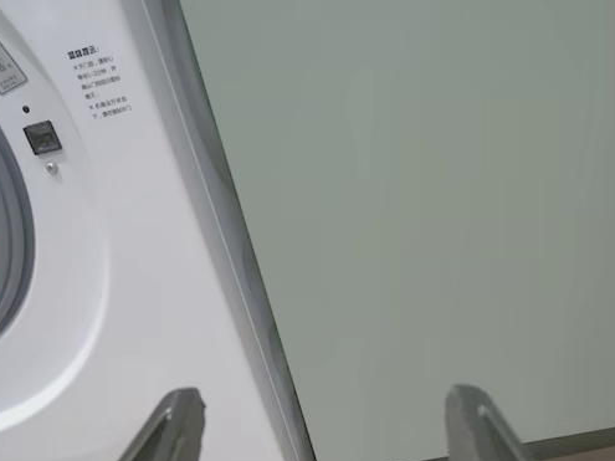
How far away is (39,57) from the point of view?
479 millimetres

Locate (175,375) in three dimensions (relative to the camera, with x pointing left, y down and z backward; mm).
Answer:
(128, 141, -582)

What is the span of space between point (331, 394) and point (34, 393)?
0.305 m

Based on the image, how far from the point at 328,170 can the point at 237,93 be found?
93 mm

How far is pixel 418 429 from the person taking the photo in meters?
0.627

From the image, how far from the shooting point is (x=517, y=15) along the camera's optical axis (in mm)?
487

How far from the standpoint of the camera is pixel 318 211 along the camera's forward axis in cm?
53.8

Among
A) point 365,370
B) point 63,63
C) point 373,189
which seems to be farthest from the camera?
point 365,370

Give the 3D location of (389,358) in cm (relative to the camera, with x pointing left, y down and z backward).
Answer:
(-8.2, 12.7, -59.3)

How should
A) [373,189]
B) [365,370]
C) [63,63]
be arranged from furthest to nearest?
[365,370] > [373,189] > [63,63]

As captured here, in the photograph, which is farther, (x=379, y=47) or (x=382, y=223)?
(x=382, y=223)

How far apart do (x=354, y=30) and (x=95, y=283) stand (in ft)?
1.015

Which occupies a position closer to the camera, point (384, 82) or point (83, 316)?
point (384, 82)

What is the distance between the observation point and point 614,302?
1.884ft

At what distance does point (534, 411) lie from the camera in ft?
2.041

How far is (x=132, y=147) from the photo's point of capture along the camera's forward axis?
50.3cm

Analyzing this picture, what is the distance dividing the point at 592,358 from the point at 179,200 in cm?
42.9

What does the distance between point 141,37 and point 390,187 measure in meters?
0.223

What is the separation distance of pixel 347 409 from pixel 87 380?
0.864 feet

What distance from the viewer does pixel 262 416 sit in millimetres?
605

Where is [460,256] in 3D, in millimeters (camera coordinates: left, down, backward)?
(-139, 24, -555)

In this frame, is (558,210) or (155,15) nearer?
(155,15)

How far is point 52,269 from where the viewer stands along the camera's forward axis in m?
0.565
